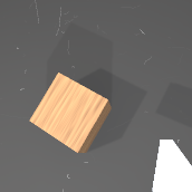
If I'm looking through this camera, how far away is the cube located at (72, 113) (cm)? Estimated at 21.8 cm.
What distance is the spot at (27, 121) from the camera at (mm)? Around 269 mm.
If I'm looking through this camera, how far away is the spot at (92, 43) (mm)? 277 mm.
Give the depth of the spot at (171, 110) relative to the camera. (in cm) Estimated at 25.8 cm.
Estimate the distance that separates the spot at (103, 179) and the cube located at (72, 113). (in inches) The distance is about 2.8 in.
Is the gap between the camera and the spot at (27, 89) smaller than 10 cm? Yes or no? no
